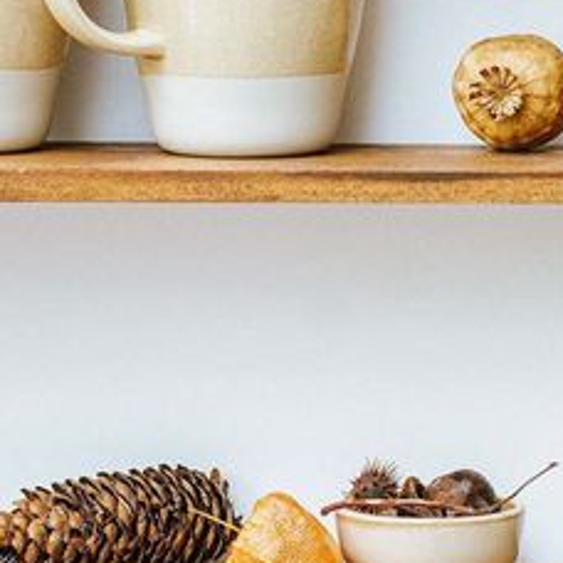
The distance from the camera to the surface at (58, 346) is 4.3 feet.
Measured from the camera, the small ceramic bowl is 4.1 feet away.
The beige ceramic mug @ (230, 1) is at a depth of 3.9 feet.
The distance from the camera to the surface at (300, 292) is 4.3 feet.
